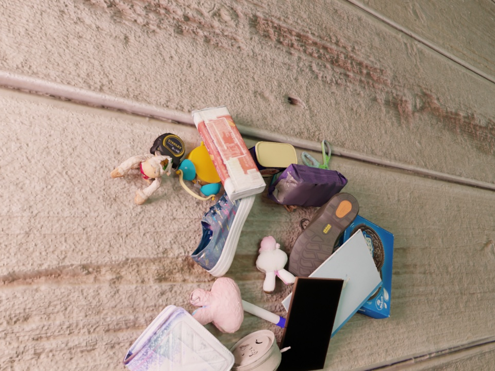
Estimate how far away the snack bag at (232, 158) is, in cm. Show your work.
Edge pixels: (208, 108), (249, 196)
Real size: about 20.1 cm
Size in pixels = sqrt((249 - 208)^2 + (196 - 108)^2) = 97 px
Focal length: about 470 px
Depth = focal length * real size / size in pixels = 470 * 20.1 / 97 = 97.4 cm
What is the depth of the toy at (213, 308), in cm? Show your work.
Edge pixels: (223, 276), (223, 332)
Real size: about 10.8 cm
Size in pixels = 332 - 276 = 56 px
Depth = focal length * real size / size in pixels = 470 * 10.8 / 56 = 90.6 cm
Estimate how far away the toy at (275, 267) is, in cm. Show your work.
Edge pixels: (268, 236), (286, 284)
Real size: about 11.5 cm
Size in pixels = sqrt((286 - 268)^2 + (284 - 236)^2) = 51 px
Depth = focal length * real size / size in pixels = 470 * 11.5 / 51 = 106.0 cm
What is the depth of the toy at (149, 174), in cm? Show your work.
Edge pixels: (134, 199), (172, 164)
Real size: about 9.4 cm
Size in pixels = sqrt((172 - 134)^2 + (199 - 164)^2) = 52 px
Depth = focal length * real size / size in pixels = 470 * 9.4 / 52 = 85.0 cm
